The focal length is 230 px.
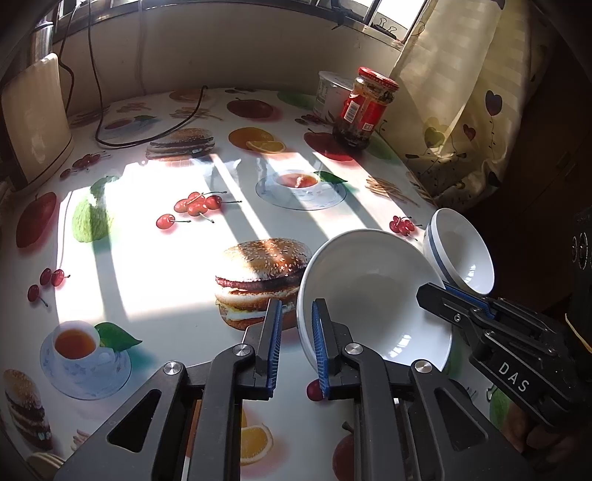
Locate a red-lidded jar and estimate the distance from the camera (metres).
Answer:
[366, 107], 0.273 metres

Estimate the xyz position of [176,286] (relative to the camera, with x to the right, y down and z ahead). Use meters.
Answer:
(-0.094, 0.030, 0.162)

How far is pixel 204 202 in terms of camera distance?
0.690ft

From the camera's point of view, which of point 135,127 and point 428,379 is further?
point 135,127

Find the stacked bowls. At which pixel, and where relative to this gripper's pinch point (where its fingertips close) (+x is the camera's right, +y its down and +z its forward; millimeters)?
(462, 255), offset (215, -26, 103)

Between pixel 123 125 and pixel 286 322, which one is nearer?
pixel 286 322

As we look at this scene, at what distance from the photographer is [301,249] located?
212 mm

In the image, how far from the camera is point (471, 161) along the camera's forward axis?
1.447 feet

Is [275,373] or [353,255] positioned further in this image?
[353,255]

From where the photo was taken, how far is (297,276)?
19.7 cm

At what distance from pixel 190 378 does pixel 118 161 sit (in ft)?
0.92

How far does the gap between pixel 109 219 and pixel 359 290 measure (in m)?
0.24

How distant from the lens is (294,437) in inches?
4.93

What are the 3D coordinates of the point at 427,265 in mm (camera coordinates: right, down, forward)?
(95, 12, 142)

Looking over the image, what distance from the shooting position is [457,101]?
306 mm

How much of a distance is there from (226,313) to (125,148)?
0.26 metres

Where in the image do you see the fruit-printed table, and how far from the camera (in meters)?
[147, 259], 0.165 meters

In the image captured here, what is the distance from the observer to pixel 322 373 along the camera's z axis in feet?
0.23

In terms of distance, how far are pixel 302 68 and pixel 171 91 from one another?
287 millimetres

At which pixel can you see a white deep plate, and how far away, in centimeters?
(370,292), 15.2 centimeters

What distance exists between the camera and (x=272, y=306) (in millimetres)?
113
